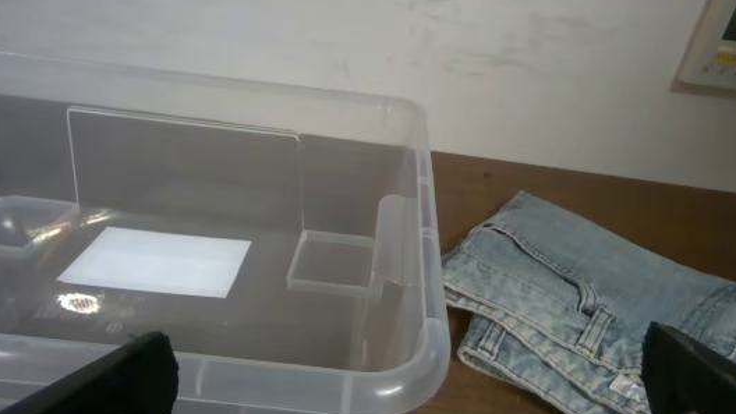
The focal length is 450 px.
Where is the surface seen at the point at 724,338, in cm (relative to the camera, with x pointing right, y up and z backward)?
(25.1, -9.2, -30.6)

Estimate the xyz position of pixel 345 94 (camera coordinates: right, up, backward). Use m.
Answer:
(-0.017, 0.086, -0.342)

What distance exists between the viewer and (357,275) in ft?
1.255

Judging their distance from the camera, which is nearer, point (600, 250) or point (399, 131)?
point (399, 131)

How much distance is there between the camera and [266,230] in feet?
1.382

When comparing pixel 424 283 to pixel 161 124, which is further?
pixel 161 124

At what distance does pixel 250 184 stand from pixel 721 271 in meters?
0.471

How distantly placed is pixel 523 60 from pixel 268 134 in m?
0.365

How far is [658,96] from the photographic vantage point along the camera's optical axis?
564 mm

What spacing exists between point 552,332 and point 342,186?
0.197 metres

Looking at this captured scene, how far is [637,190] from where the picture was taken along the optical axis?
0.590 meters

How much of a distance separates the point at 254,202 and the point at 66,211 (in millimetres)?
170

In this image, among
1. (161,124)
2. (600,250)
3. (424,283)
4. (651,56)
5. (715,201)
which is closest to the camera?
(424,283)

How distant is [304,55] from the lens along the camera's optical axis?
58.4 cm

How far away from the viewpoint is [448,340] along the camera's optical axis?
6.26 inches

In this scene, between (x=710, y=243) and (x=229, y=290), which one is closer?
(x=229, y=290)

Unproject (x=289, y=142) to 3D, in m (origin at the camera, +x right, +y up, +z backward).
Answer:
(-0.062, 0.051, -0.360)

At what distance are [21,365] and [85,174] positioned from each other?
304 mm

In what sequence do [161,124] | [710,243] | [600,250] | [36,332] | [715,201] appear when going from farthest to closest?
[715,201], [710,243], [600,250], [161,124], [36,332]

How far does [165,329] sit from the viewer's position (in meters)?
0.315

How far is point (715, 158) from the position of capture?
0.599m

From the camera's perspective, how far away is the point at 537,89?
57.6 cm

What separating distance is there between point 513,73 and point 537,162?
13.5 centimetres
